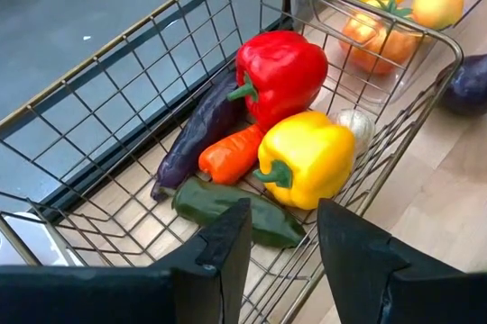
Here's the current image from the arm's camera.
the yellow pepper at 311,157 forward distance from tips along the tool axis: 11.9 cm.
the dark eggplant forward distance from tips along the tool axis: 18.5 cm.
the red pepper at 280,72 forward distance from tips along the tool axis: 16.0 cm.
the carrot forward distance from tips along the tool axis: 16.0 cm.
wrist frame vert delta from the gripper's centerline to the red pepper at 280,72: Up 4.5 cm.
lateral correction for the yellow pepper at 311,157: Right.
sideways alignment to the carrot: Left 3.3 cm.
